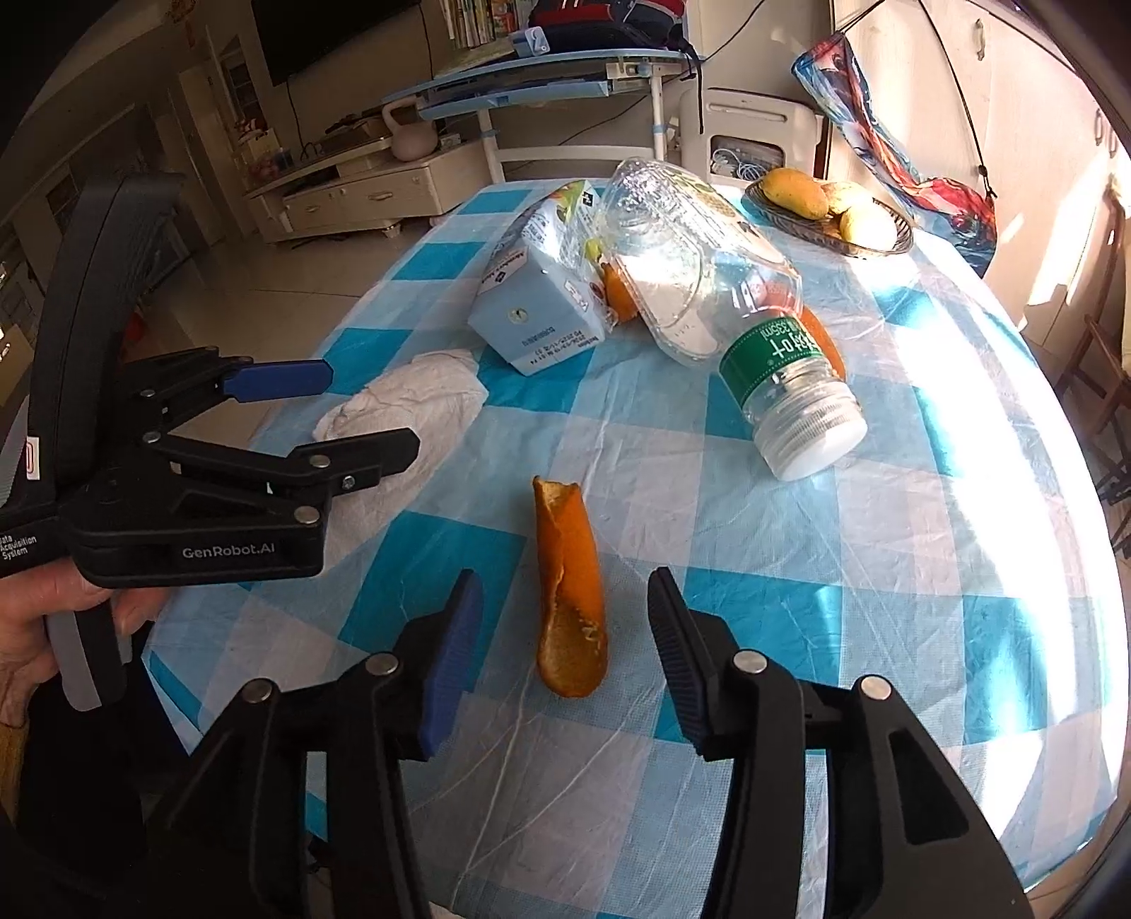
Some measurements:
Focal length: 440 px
The true width of the orange peel is 18 millimeters.
